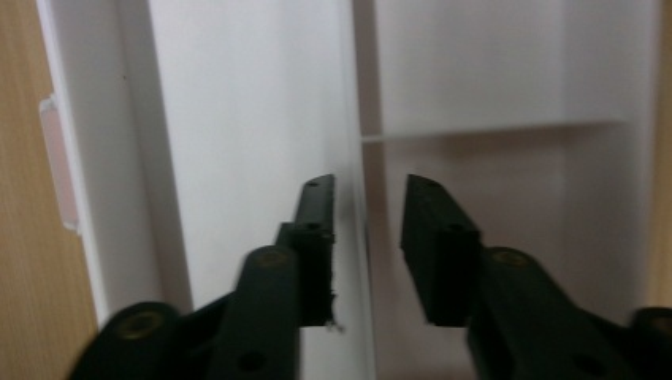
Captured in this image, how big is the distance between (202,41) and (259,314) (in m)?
0.166

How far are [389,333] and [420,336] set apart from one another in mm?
18

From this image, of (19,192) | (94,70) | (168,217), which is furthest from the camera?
(19,192)

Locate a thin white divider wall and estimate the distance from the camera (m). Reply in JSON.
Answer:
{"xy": [355, 159], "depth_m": 0.175}

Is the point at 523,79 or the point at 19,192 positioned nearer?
the point at 523,79

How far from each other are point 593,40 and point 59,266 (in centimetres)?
34.8

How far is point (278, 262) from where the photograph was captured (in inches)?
2.85

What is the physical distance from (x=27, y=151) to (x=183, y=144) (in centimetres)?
11.8

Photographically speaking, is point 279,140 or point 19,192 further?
point 19,192

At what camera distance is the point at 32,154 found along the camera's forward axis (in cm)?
22.1

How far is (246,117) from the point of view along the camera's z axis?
0.184 m

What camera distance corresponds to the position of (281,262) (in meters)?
0.072

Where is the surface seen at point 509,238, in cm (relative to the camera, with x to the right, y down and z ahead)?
(9.6, 2.6, 18.8)

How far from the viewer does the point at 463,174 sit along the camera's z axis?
0.610ft

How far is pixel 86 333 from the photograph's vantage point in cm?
23.9

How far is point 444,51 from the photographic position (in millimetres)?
176

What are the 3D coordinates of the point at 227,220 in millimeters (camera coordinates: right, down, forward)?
(-60, 17, 191)

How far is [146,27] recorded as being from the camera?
179mm
